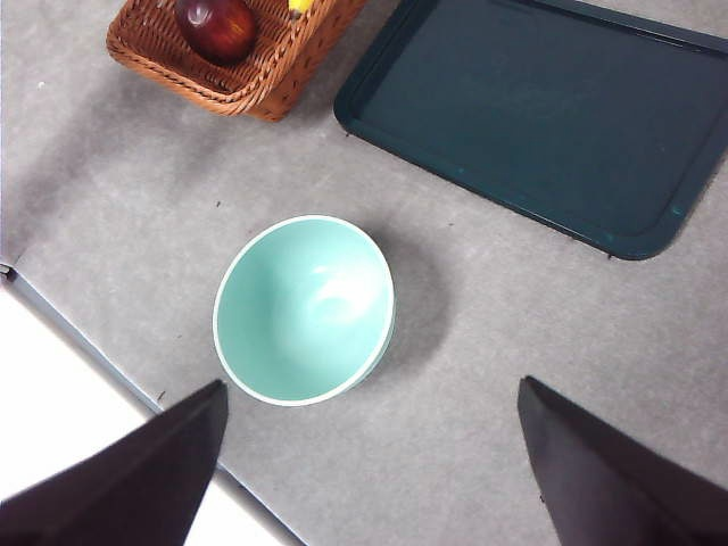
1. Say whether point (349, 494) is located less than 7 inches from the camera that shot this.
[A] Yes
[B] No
B
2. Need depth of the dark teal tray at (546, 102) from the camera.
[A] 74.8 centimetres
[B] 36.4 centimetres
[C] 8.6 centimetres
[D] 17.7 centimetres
B
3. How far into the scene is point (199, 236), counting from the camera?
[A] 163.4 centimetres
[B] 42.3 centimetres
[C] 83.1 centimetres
B
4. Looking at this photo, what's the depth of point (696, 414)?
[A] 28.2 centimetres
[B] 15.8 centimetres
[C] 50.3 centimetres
A
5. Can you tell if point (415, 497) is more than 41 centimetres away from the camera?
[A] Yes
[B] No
B
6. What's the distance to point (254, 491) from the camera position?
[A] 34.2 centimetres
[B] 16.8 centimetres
A
